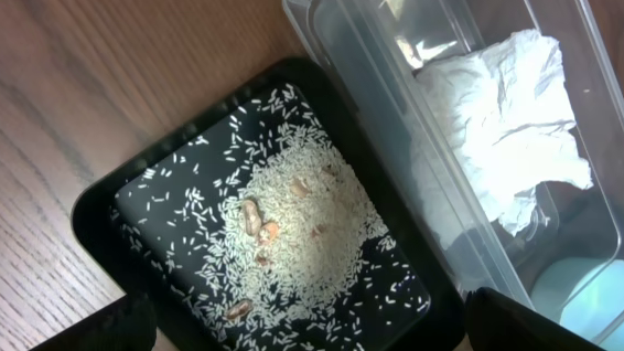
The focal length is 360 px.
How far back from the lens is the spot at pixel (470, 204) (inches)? about 8.5 in
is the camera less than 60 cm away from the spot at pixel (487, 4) yep
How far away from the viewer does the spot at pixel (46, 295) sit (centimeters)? about 24.1 cm
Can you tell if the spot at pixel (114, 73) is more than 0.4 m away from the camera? nope
